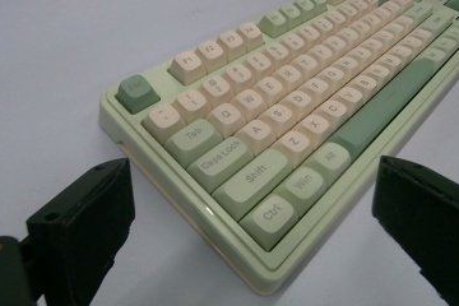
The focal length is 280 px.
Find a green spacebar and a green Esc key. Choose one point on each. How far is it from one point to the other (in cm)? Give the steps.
Green spacebar: at (366, 124), depth ~ 16.1 cm
Green Esc key: at (137, 97), depth ~ 15.3 cm
Offset across the image ~ 13.2 cm
Depth offset = 16.1 - 15.3 = 0.8 cm
Straight-line distance = sqrt(offset across the image**2 + depth offset**2) = sqrt(13.2**2 + 0.8**2) = 13.2 cm
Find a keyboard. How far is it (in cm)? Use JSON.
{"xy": [256, 124], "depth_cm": 15.4}
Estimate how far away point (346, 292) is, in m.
0.130
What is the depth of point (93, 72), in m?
0.224
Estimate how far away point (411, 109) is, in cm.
17.8
